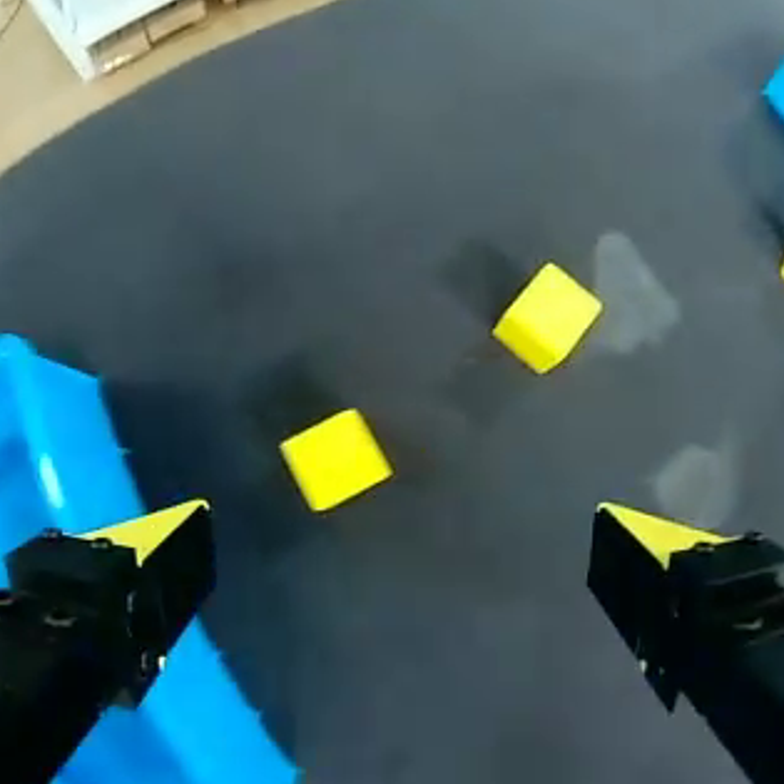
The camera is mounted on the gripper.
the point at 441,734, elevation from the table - 0mm.
